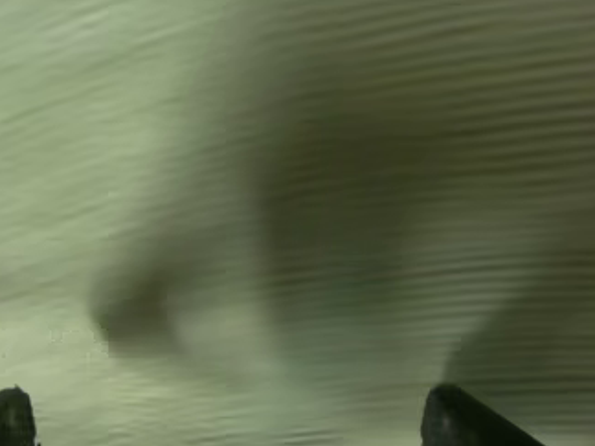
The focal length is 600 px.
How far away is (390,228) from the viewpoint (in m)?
0.097

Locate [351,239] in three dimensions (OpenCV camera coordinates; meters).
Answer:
(0.008, 0.003, 0.099)

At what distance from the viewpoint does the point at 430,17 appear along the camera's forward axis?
8.3cm

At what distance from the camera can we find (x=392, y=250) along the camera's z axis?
3.90 inches

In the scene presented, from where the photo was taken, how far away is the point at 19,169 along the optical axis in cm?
9.8

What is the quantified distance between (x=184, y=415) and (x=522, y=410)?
0.063 m

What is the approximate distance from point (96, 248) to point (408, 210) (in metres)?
0.054

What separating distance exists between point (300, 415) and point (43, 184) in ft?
0.212

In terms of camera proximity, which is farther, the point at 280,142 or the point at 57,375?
the point at 57,375

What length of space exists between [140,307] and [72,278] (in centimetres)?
1.4

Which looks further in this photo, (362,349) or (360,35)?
(362,349)

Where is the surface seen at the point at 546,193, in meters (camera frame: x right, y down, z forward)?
(0.036, -0.004, 0.093)

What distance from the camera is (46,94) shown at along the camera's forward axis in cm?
9.2

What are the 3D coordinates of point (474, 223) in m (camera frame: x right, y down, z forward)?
(0.027, 0.000, 0.096)

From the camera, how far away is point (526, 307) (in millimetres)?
101

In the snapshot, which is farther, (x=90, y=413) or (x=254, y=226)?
(x=90, y=413)

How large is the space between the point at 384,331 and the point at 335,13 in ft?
0.176

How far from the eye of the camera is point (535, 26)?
83 mm

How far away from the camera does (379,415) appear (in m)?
0.114

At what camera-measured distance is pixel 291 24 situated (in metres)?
0.085

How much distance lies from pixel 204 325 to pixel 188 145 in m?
0.035
